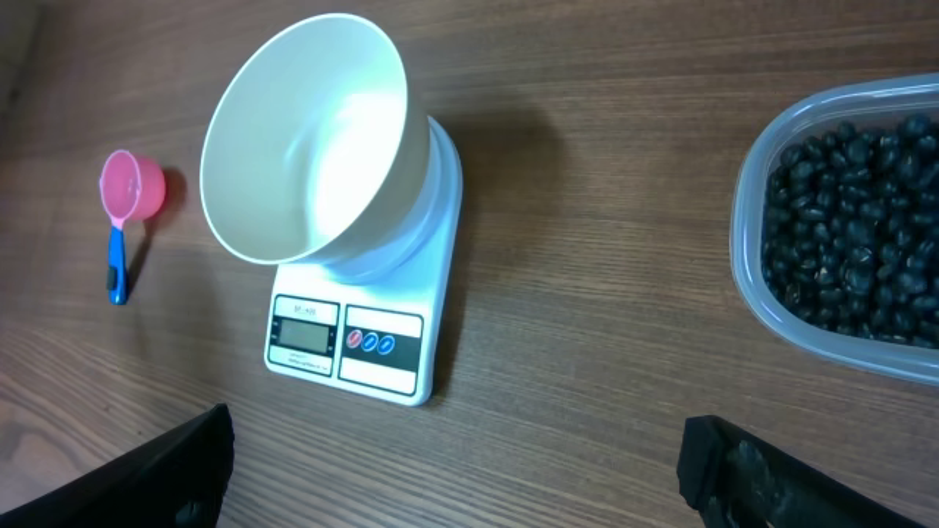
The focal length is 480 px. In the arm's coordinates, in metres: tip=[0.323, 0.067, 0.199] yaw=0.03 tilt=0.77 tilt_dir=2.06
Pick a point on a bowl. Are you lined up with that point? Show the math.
Bowl: at (875, 103)
Where the gripper would land, going straight down: (605, 401)
Offset right in the picture ≈ 0.128 m
Offset up in the picture ≈ 0.125 m
Picture right, in the arm's axes = (cos(yaw), sin(yaw)) = (cos(0.03), sin(0.03)) = (1.000, 0.030)
Picture up, in the arm's axes = (-sin(yaw), cos(yaw)) = (-0.030, 1.000)
Move = offset right × picture right + offset up × picture up = 0.128 × (1.000, 0.030) + 0.125 × (-0.030, 1.000) = (0.124, 0.129) m
Target = tip + move = (0.323, 0.067) + (0.124, 0.129) = (0.447, 0.196) m
Distance to move = √(0.124² + 0.129²) = 0.179 m
Lined up (within 0.02 m)? 0.179 ≥ 0.02, so no
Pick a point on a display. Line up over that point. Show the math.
Display: at (301, 335)
Where the gripper would land, going straight down: (605, 401)
Offset right in the picture ≈ -0.223 m
Offset up in the picture ≈ 0.045 m
Picture right, in the arm's axes = (cos(yaw), sin(yaw)) = (cos(0.03), sin(0.03)) = (1.000, 0.030)
Picture up, in the arm's axes = (-sin(yaw), cos(yaw)) = (-0.030, 1.000)
Move = offset right × picture right + offset up × picture up = -0.223 × (1.000, 0.030) + 0.045 × (-0.030, 1.000) = (-0.224, 0.038) m
Target = tip + move = (0.323, 0.067) + (-0.224, 0.038) = (0.099, 0.105) m
Distance to move = √((-0.224)² + 0.038²) = 0.227 m
Lined up already (within 0.02 m)? 0.227 ≥ 0.02, so no
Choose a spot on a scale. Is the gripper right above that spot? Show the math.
Scale: at (357, 307)
Where the gripper would land, going straight down: (605, 401)
Offset right in the picture ≈ -0.168 m
Offset up in the picture ≈ 0.063 m
Picture right, in the arm's axes = (cos(yaw), sin(yaw)) = (cos(0.03), sin(0.03)) = (1.000, 0.030)
Picture up, in the arm's axes = (-sin(yaw), cos(yaw)) = (-0.030, 1.000)
Move = offset right × picture right + offset up × picture up = -0.168 × (1.000, 0.030) + 0.063 × (-0.030, 1.000) = (-0.170, 0.058) m
Target = tip + move = (0.323, 0.067) + (-0.170, 0.058) = (0.153, 0.125) m
Distance to move = √((-0.170)² + 0.058²) = 0.180 m
Lined up (within 0.02 m)? 0.180 ≥ 0.02, so no
